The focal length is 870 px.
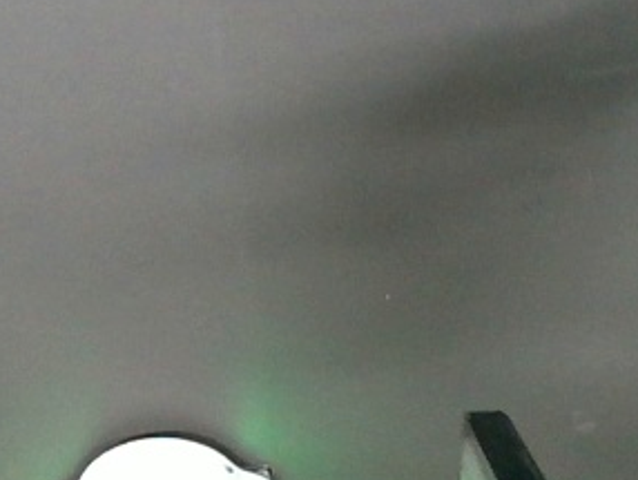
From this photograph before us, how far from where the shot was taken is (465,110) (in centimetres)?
59.6

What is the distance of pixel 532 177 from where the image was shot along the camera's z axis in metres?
0.632

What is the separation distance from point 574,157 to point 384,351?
0.692ft

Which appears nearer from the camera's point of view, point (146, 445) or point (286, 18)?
point (286, 18)

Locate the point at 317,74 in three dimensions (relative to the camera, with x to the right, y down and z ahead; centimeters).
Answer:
(-0.1, -11.0, 56.9)

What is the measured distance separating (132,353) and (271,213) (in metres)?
0.163

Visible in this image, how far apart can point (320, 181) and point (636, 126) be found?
22.8 centimetres

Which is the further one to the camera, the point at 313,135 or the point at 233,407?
the point at 233,407

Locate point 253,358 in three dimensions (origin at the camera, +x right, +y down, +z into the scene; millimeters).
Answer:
(-52, 91, 691)

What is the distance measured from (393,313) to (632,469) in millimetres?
292

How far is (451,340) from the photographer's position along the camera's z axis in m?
0.703

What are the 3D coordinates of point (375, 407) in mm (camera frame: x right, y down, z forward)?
(46, 136, 733)

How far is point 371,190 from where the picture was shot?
622 mm

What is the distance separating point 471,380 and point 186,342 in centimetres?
23.5

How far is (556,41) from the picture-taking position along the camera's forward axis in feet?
1.891

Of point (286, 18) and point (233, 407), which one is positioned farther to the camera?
point (233, 407)

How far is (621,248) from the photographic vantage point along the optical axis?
675mm

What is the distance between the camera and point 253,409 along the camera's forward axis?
2.361ft

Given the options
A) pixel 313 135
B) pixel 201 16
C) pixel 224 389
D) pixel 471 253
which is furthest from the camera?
pixel 224 389

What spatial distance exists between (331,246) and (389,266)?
4.9 cm

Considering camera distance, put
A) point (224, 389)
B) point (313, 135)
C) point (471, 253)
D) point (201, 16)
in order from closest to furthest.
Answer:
point (201, 16) → point (313, 135) → point (471, 253) → point (224, 389)

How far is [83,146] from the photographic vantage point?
57.6cm

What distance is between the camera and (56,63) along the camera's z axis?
0.543 meters
